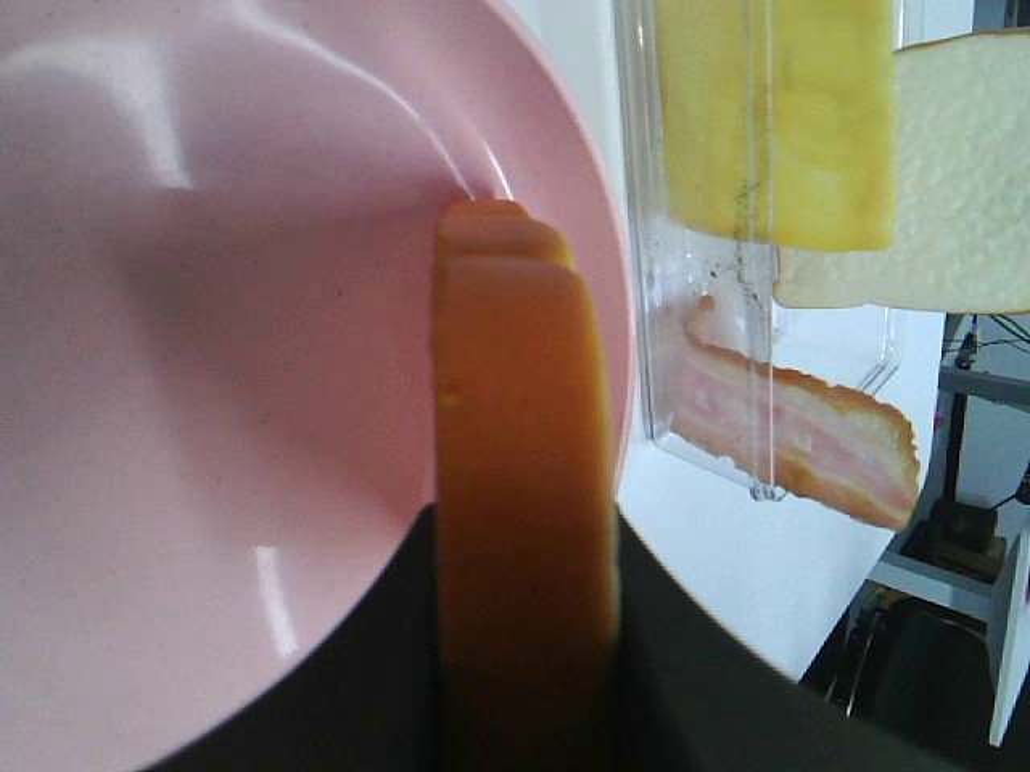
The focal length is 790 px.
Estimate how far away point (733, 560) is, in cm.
39.3
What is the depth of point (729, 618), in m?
0.403
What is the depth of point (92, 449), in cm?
14.4
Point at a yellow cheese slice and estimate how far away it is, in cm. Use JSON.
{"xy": [813, 135], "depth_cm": 21.6}
